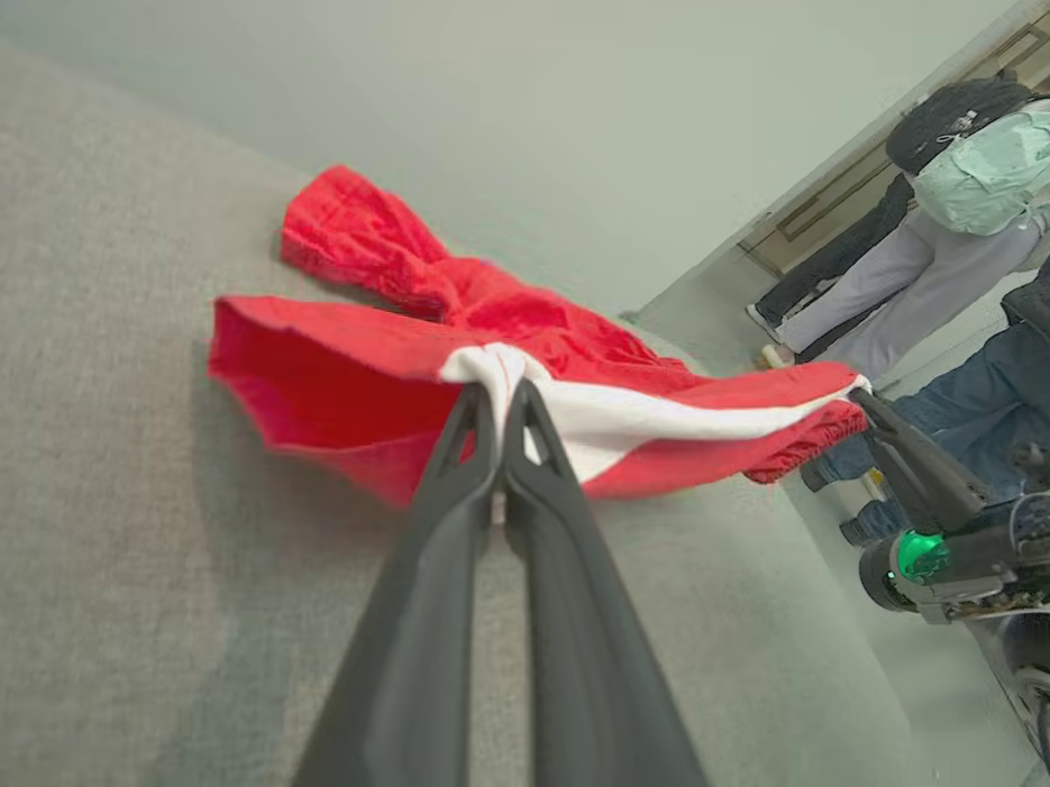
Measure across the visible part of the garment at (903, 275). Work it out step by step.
Actual span ≈ 29.8 cm
Opposite edges: (878, 246), (944, 324)
Span in the image = sqrt((944 - 878)^2 + (324 - 246)^2) = 102 px
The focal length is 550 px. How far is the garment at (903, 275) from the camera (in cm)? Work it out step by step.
Distance from the camera = focal length * actual span / span in the image = 550 * 29.8 / 102 = 160.7 cm
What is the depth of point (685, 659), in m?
0.267
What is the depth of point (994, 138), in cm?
134.3
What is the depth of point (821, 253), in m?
2.065
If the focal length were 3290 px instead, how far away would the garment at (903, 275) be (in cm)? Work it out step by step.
Distance from the camera = focal length * actual span / span in the image = 3290 * 29.8 / 102 = 961.2 cm
